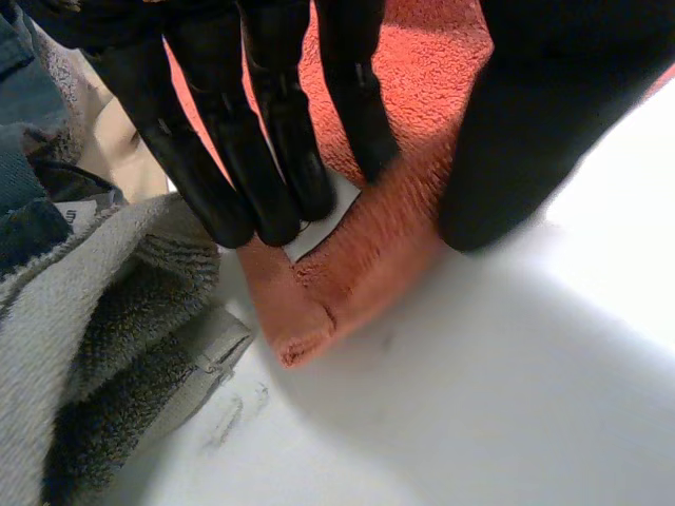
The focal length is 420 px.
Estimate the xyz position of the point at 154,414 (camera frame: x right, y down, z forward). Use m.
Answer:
(-0.056, 0.049, 0.126)

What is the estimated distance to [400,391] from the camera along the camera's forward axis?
0.343 feet

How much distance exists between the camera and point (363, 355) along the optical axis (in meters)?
0.114

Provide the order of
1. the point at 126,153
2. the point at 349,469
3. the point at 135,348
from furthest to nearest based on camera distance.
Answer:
the point at 126,153 → the point at 135,348 → the point at 349,469

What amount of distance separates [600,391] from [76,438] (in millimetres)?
139

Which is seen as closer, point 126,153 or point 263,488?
point 263,488

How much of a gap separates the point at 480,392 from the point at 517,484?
0.065 ft

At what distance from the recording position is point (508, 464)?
0.089 m

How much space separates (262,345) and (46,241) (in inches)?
2.54

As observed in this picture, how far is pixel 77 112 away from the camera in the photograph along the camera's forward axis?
0.238 m

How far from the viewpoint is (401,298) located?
116 millimetres

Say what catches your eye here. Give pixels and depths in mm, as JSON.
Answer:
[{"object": "grey towel", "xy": [96, 349], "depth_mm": 123}]

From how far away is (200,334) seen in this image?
13.8 centimetres

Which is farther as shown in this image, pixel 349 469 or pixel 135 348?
pixel 135 348

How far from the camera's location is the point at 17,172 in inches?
4.01

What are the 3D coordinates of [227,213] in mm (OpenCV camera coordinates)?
(-32, -13, 121)

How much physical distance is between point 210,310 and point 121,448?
4.9cm

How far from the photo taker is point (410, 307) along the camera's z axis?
11.4 cm
